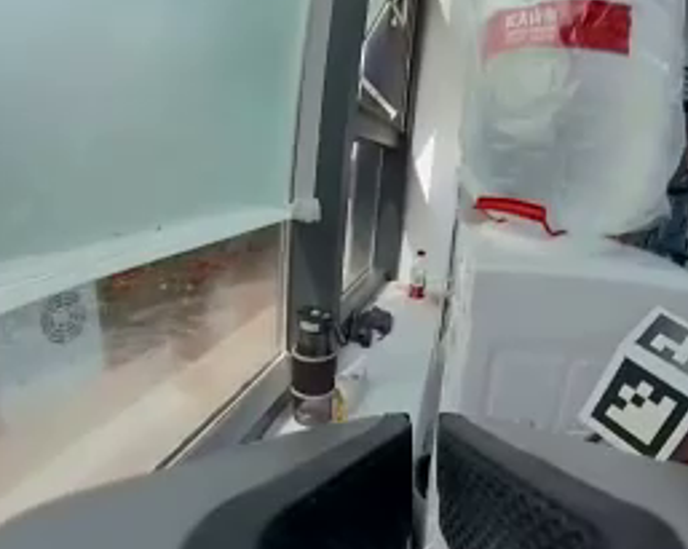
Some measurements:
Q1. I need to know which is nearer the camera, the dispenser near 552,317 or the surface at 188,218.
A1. The dispenser near 552,317.

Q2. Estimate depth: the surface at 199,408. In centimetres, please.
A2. About 79.1cm.

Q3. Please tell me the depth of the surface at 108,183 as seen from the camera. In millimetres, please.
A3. About 460mm.

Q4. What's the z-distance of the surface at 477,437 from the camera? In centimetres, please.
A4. About 9.7cm.

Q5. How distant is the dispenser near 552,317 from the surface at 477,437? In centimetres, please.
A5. About 32.8cm.

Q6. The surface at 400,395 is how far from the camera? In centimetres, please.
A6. About 98.7cm.

